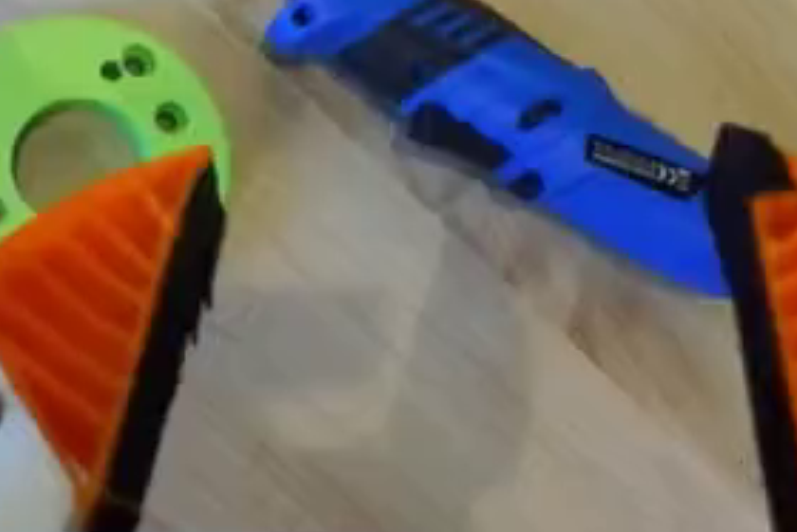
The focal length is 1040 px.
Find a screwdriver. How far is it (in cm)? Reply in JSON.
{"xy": [496, 123], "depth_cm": 33.8}
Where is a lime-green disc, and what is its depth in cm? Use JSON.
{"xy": [69, 137], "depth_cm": 30.9}
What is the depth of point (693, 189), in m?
0.353
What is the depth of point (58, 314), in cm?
13.5
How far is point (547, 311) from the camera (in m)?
0.378
